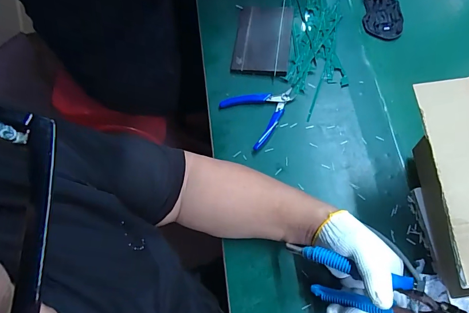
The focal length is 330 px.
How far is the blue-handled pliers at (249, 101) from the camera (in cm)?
55.3
